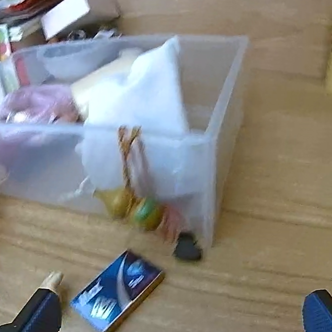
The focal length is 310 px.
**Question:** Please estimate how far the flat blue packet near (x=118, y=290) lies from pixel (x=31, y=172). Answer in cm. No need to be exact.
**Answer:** 10 centimetres

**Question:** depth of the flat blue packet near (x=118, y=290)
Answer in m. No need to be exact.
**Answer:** 0.15 metres

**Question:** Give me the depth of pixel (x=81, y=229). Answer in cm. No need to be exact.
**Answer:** 20 centimetres

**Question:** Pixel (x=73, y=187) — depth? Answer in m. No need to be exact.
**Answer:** 0.19 metres

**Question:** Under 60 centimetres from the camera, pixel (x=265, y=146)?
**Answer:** yes

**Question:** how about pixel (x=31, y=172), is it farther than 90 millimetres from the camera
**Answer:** yes

